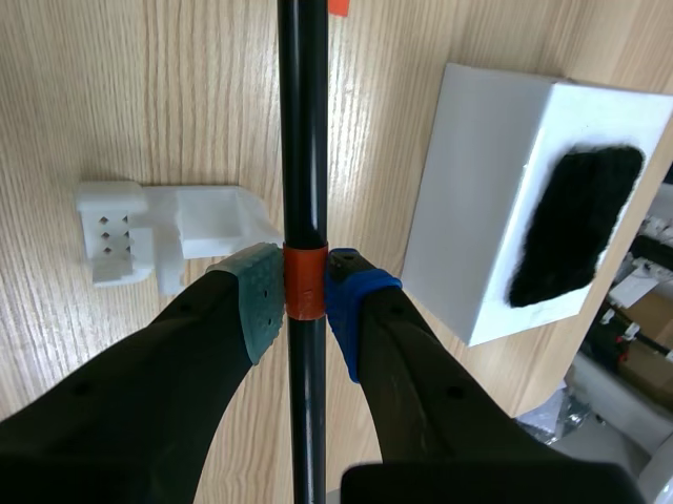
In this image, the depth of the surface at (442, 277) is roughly 268 mm.
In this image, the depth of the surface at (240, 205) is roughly 213 mm.
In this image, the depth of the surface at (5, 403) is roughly 224 mm.
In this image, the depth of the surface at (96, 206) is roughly 172 mm.
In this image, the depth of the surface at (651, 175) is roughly 412 mm.
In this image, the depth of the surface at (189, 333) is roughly 75 mm.
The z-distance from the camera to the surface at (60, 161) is 182 mm.
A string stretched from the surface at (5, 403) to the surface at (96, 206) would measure 142 mm.
